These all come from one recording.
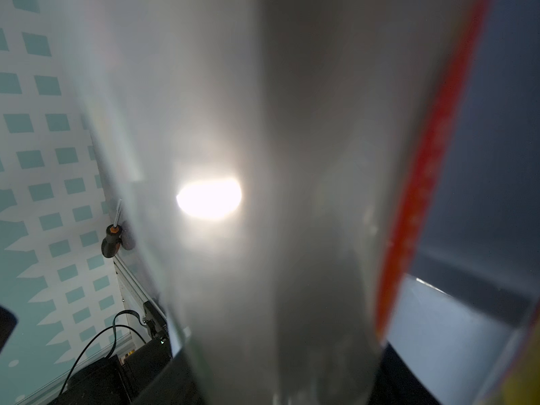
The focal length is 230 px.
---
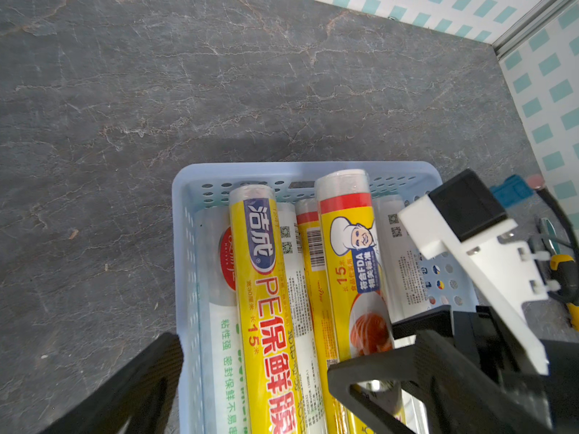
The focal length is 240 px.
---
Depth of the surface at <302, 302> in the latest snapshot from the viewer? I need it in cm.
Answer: roughly 21.5 centimetres
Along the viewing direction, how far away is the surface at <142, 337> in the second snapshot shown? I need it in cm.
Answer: roughly 21.5 centimetres
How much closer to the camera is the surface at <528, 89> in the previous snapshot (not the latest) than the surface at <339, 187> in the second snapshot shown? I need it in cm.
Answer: 10.6 centimetres
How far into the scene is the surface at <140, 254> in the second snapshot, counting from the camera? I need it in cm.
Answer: roughly 23.0 centimetres
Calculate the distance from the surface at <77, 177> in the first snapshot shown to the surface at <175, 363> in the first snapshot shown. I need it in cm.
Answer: roughly 58.5 centimetres
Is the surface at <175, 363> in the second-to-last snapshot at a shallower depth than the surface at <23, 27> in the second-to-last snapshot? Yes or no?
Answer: yes
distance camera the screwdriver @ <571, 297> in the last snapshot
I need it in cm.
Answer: roughly 36.5 centimetres
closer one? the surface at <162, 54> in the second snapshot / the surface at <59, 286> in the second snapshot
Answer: the surface at <59, 286> in the second snapshot
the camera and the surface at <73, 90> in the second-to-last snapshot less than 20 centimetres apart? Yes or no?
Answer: no
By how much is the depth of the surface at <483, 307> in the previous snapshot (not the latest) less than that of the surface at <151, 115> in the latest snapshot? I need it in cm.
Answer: 17.6 centimetres
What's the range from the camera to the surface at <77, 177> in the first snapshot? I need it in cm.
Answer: roughly 50.7 centimetres
